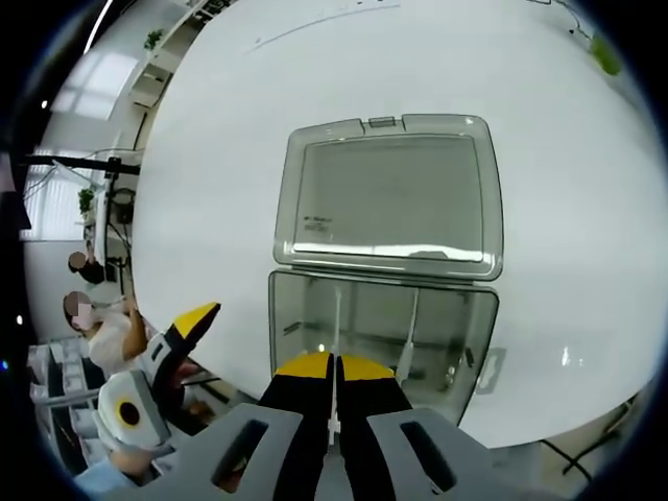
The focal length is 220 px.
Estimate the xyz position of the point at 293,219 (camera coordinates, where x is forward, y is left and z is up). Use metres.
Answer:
(0.174, 0.033, 0.028)

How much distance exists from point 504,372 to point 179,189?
0.509 meters

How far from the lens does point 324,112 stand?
19.3 cm

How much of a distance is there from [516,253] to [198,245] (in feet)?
1.211

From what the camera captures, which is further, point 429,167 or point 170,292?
point 170,292

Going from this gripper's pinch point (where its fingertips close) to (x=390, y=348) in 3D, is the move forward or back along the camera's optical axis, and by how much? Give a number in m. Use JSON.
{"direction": "forward", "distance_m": 0.047}

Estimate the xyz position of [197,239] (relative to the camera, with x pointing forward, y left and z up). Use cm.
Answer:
(27.7, 19.9, 2.2)

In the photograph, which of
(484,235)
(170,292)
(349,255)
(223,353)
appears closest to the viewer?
(484,235)

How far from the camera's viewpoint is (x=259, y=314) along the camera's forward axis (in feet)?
0.752

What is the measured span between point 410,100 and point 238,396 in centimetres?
42.1

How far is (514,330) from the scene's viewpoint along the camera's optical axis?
0.130 metres

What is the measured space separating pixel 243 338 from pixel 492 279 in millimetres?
262

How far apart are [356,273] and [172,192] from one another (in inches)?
15.06

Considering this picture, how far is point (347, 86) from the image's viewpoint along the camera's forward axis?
18.2cm

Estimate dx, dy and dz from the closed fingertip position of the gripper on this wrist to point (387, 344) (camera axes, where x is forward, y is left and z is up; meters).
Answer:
(0.048, -0.041, -0.015)

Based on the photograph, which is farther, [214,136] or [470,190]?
[214,136]

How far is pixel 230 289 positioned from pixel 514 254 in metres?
0.297

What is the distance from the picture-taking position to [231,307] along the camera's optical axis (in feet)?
0.818

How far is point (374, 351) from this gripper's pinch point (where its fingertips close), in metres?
0.065

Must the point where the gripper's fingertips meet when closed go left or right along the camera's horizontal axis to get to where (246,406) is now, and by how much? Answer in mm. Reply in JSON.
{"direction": "left", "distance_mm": 32}

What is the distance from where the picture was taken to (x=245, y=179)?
235mm

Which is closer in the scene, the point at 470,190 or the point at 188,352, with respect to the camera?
the point at 470,190

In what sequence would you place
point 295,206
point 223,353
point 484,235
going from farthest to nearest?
point 223,353, point 295,206, point 484,235

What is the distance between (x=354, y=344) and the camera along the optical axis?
185mm

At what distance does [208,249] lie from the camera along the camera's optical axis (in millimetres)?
266

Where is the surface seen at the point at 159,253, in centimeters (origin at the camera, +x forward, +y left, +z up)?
(34.5, 35.7, 0.4)

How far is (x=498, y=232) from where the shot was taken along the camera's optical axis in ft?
0.360
